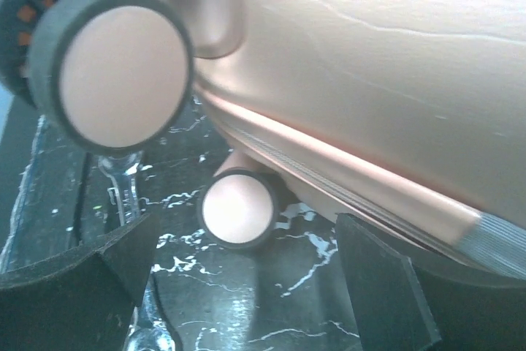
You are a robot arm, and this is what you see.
fingertips → the wheel at x=237, y=200 (millimeters):
65
